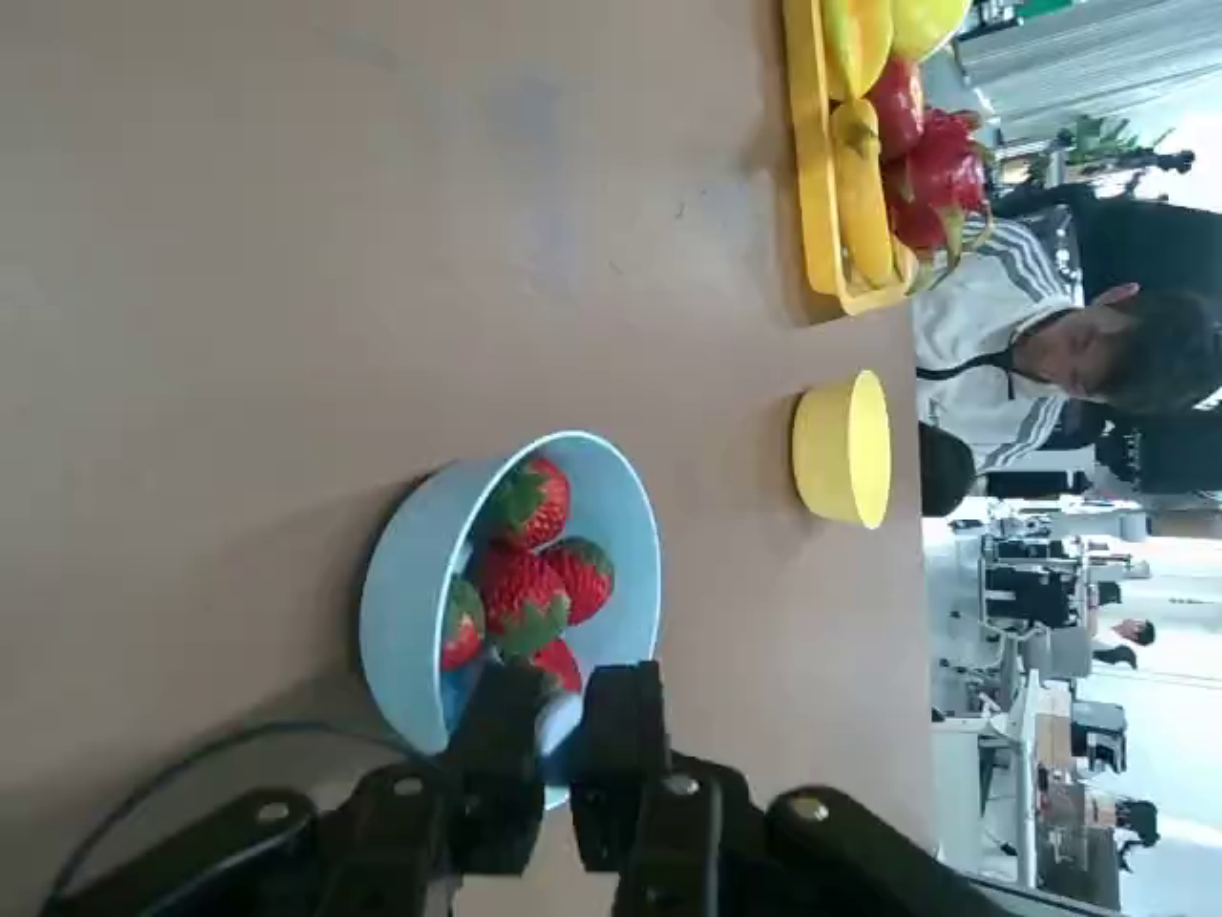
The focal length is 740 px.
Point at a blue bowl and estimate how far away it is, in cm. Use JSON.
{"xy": [426, 545], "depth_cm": 20.2}
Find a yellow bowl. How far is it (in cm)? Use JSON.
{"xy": [842, 425], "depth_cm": 50.6}
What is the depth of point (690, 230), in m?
0.416
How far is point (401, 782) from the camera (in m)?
0.101
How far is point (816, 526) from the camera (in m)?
0.587
